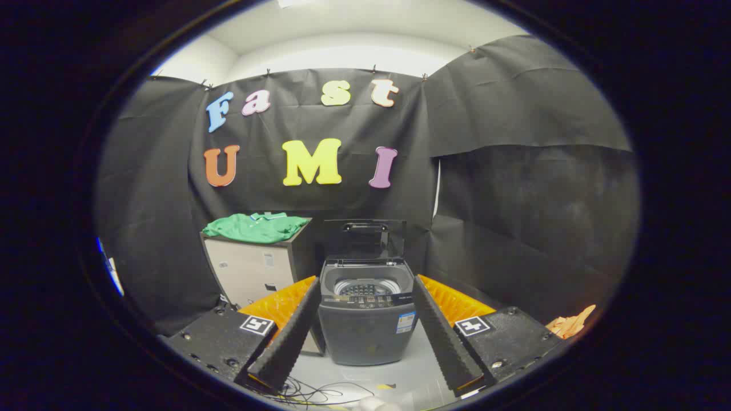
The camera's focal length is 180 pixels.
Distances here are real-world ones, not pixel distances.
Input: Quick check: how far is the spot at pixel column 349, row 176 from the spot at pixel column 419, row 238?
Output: about 649 mm
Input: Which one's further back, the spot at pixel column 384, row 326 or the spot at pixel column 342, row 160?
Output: the spot at pixel column 342, row 160
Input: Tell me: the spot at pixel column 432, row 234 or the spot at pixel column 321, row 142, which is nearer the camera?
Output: the spot at pixel column 321, row 142
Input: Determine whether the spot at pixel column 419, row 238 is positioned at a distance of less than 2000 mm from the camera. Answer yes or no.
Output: yes
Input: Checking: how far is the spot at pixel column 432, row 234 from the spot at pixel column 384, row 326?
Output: about 795 mm
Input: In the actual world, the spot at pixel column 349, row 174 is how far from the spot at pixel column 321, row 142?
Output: about 279 mm
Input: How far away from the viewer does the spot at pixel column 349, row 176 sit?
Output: about 1093 mm
